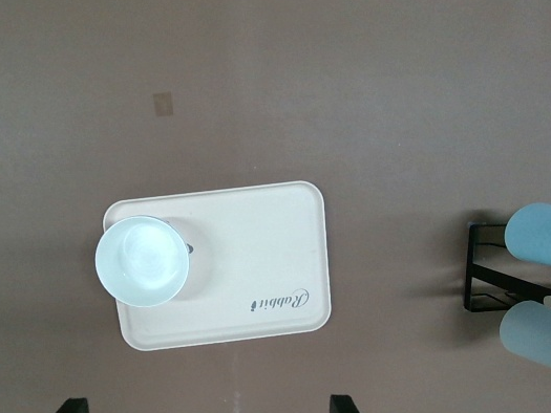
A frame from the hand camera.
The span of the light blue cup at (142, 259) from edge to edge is 118 millimetres.
